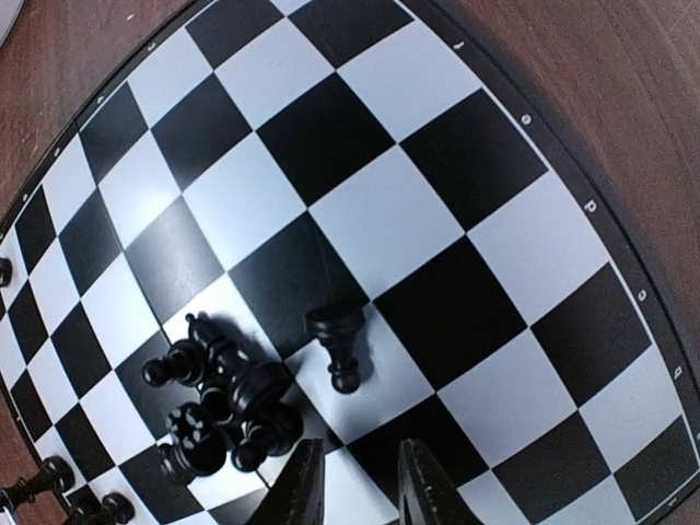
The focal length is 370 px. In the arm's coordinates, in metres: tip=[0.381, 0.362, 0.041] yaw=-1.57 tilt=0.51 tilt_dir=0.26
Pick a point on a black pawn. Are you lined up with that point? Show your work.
Black pawn: at (334, 325)
Going straight down, the gripper lands at: (365, 447)
Error right in the picture ≈ -0.006 m
Error up in the picture ≈ 0.038 m
Picture right, in the arm's axes = (cos(yaw), sin(yaw)) = (cos(-1.57), sin(-1.57)) = (0.001, -1.000)
Picture up, in the arm's axes = (-sin(yaw), cos(yaw)) = (1.000, 0.001)
Move = error right × picture right + error up × picture up = -0.006 × (0.001, -1.000) + 0.038 × (1.000, 0.001) = (0.038, 0.006) m
Goal = tip + move = (0.381, 0.362) + (0.038, 0.006) = (0.419, 0.368) m
Length of the move = √(0.038² + 0.006²) = 0.038 m
Lined up (within 0.02 m)? 0.038 ≥ 0.02, so no
